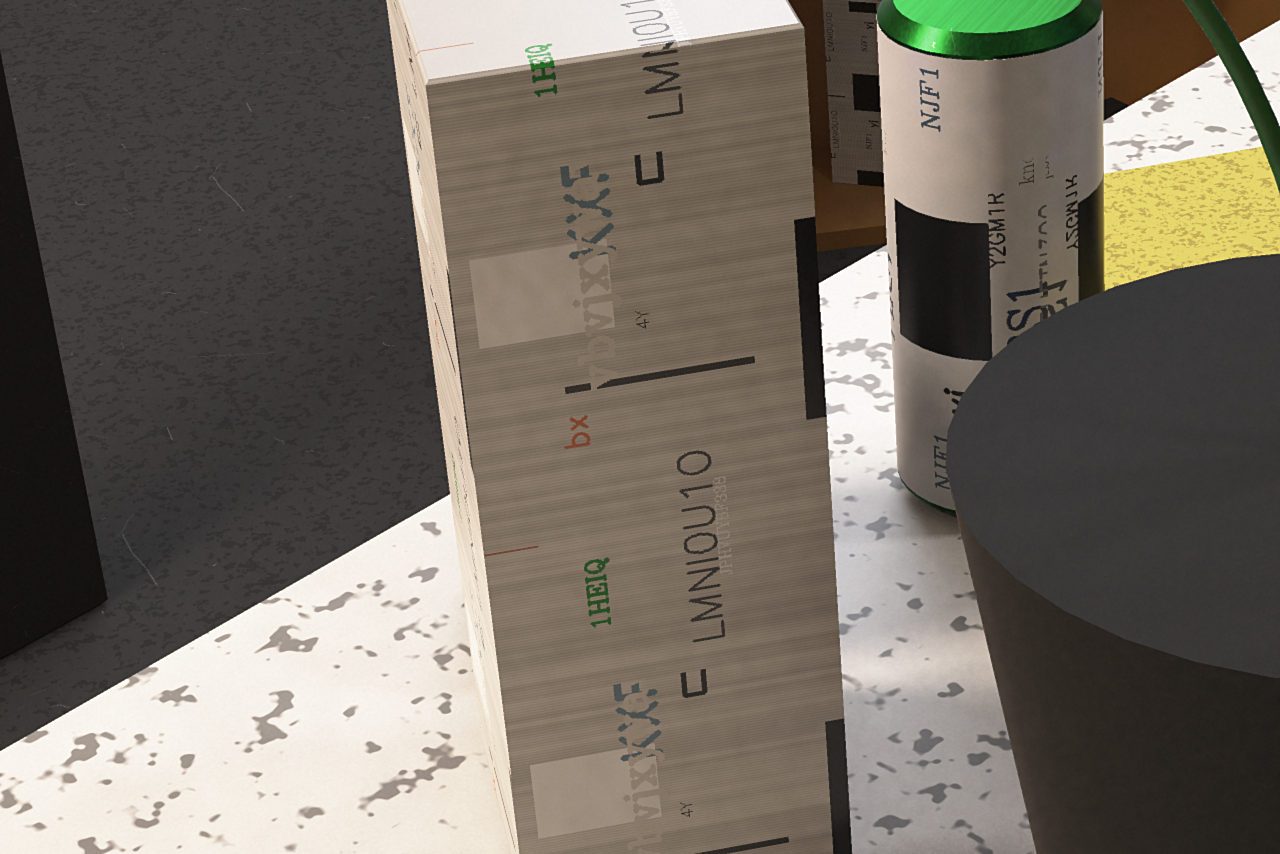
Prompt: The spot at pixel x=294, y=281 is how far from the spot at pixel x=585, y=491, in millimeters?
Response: The Euclidean distance from the spot at pixel x=585, y=491 to the spot at pixel x=294, y=281 measures 1995mm.

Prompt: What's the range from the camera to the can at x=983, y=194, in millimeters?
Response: The can at x=983, y=194 lies at roughly 767mm from the camera.

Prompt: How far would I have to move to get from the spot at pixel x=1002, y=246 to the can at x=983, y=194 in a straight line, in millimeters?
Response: Between the spot at pixel x=1002, y=246 and the can at x=983, y=194, the distance is 15mm.

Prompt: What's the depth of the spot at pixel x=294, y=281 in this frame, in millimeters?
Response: Along the camera's viewing axis, the spot at pixel x=294, y=281 is 2616mm out.

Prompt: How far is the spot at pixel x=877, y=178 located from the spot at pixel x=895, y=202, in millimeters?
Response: The Euclidean distance from the spot at pixel x=877, y=178 to the spot at pixel x=895, y=202 measures 1863mm.

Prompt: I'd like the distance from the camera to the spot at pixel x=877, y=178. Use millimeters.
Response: From the look of it, the spot at pixel x=877, y=178 is 2638mm from the camera.

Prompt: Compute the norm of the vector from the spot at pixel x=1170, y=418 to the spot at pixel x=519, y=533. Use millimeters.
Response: The segment joining the spot at pixel x=1170, y=418 and the spot at pixel x=519, y=533 has a length of 132mm.

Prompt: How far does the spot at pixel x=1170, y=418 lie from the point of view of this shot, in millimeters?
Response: The camera depth at the spot at pixel x=1170, y=418 is 597mm.

